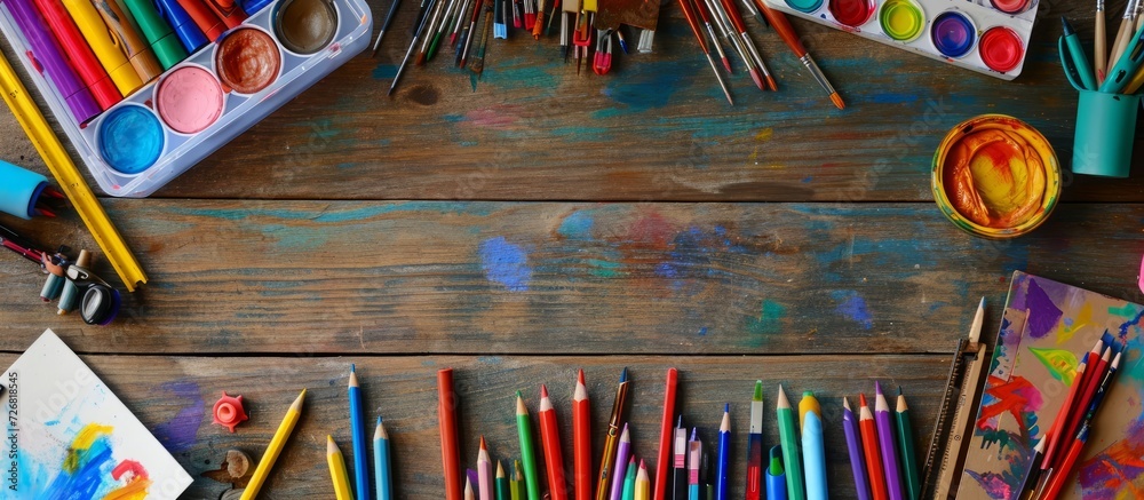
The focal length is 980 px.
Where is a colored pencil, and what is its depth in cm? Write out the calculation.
Pixel: (1069, 403)
Endpoints: (1041, 468), (1098, 340)
Apparent size = sqrt((1098 - 1041)**2 + (468 - 340)**2) = 140 px
True size ~ 7.9 cm
Distance = focal length * true size / apparent size = 980 * 7.9 / 140 = 55.3 cm
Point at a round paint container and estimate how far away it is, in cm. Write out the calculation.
Pixel: (995, 176)
Endpoints: (934, 156), (1058, 197)
Apparent size = sqrt((1058 - 934)**2 + (197 - 156)**2) = 131 px
True size ~ 7.5 cm
Distance = focal length * true size / apparent size = 980 * 7.5 / 131 = 56.1 cm
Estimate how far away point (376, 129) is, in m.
0.58
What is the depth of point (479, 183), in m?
0.58
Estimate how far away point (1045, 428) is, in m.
0.56
